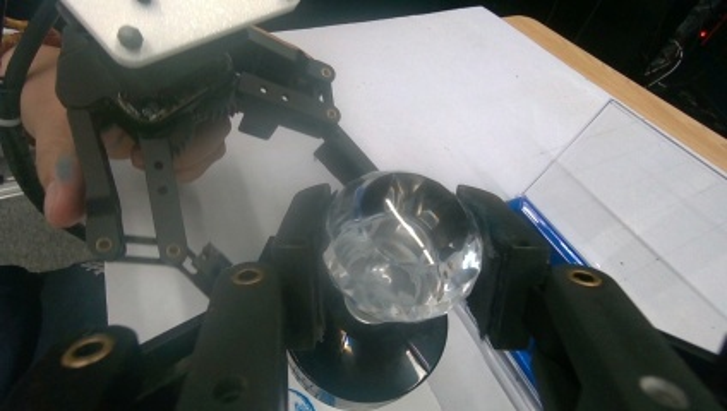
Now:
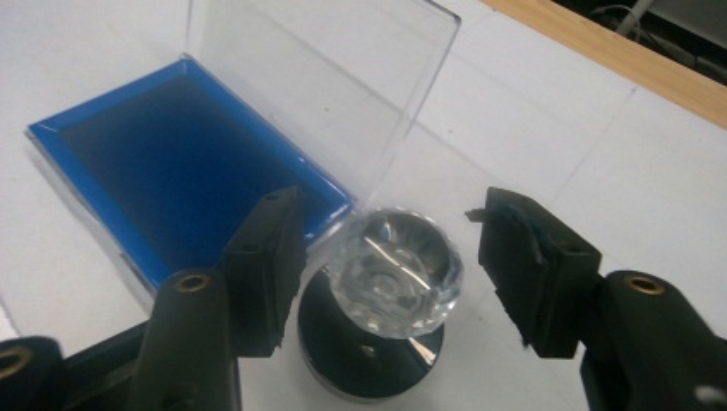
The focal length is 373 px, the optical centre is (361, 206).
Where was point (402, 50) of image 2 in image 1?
[678, 221]
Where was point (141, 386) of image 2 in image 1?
on the gripper
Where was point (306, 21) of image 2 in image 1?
[589, 174]
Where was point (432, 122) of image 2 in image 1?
[719, 301]
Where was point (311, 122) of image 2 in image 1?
[609, 271]
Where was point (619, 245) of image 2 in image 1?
out of view
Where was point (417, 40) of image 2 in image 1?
[691, 214]
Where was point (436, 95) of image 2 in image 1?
[718, 274]
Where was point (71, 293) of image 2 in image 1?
[454, 364]
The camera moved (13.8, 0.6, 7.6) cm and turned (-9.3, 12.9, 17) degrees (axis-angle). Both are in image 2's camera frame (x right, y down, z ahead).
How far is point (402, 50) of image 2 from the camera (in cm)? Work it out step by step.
Same point in image 1: (678, 221)
Lens distortion: small
Corrected for the turn = (678, 221) rotated by (9.3, -12.9, -17) degrees = (545, 92)
Shift in x = 545 − 402 = 143 px
Pixels from centre = 545 − 361 = 184 px
Depth = (focal length × move right − pixels from centre × move ahead) ÷ shift = (373 × 13.8 − 184 × 7.6) ÷ 143 = (5147.4 − 1398.4) ÷ 143 = 3749 ÷ 143 = 26.2 cm
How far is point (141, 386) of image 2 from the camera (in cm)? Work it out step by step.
Same point in image 1: it moves with the camera, so can't triangulate
Depth by eye ≈ 5.0 cm
